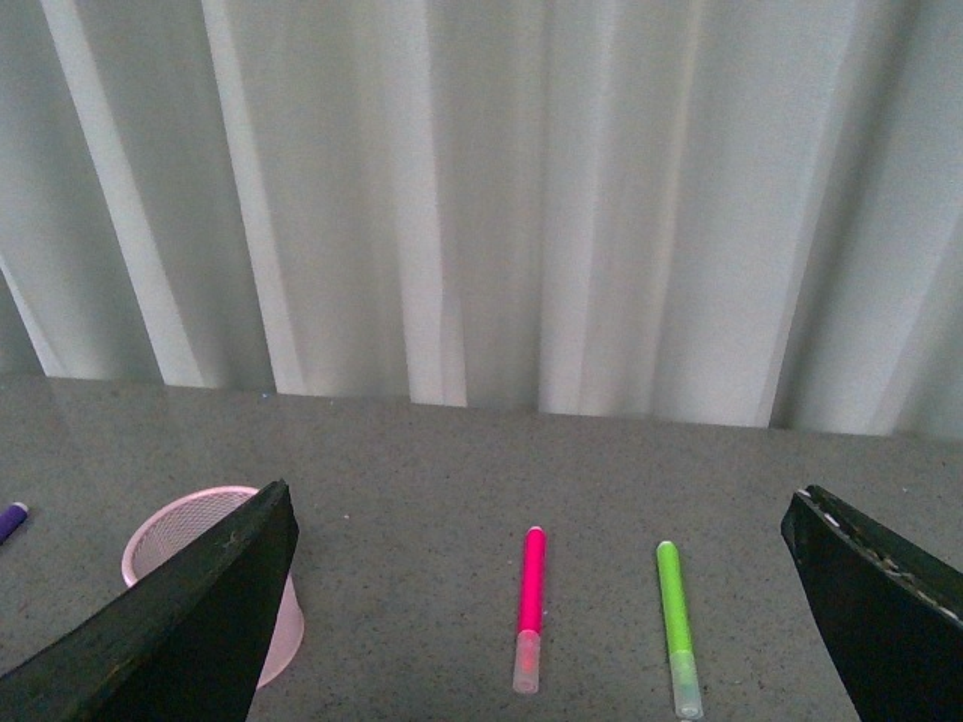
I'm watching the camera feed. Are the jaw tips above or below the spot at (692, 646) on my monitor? In the camera image, the jaw tips are above the spot at (692, 646).
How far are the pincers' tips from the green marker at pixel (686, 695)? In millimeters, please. 327 mm from the fingertips.
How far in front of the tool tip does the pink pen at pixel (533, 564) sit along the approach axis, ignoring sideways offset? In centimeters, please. Roughly 23.4 cm ahead of the tips.
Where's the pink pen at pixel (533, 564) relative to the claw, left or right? Right, that's it.
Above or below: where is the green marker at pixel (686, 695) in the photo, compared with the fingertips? The green marker at pixel (686, 695) appears below the fingertips in the photo.
